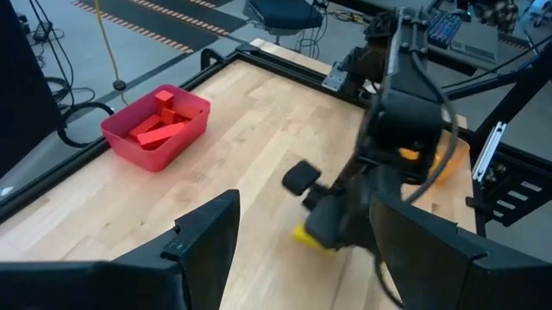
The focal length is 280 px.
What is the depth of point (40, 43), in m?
2.301
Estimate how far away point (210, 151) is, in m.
0.587
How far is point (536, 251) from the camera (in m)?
1.669
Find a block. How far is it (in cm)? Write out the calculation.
Position in the image: (150, 124)
Edge pixels: (129, 134), (160, 118)
Size in the image = sqrt((160 - 129)^2 + (134 - 118)^2) = 35 px
Physical size: about 7.0 cm
Depth = focal length * physical size / size in the image = 280 * 7.0 / 35 = 56.0 cm
